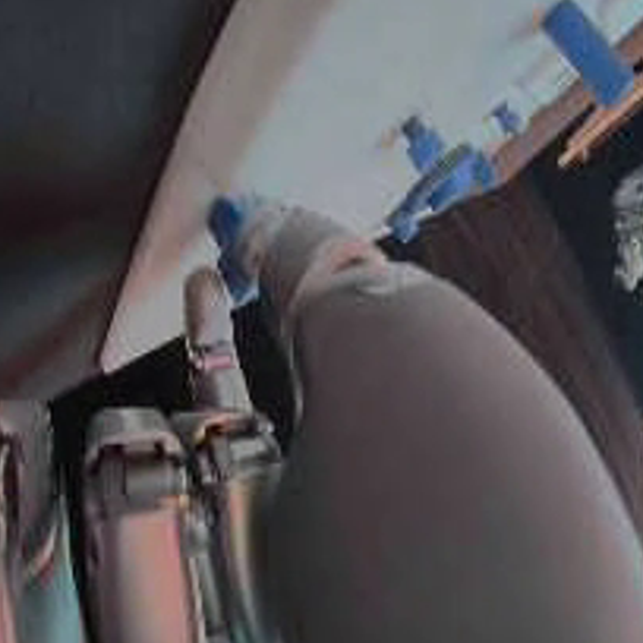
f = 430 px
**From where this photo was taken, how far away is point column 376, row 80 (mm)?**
108 mm

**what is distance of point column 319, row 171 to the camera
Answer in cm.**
13.6 cm

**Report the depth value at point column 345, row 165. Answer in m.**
0.145 m

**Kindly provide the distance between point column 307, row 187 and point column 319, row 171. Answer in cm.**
0.6 cm

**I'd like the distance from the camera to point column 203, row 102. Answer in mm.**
94 mm

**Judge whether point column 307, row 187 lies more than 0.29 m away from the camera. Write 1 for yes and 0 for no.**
0

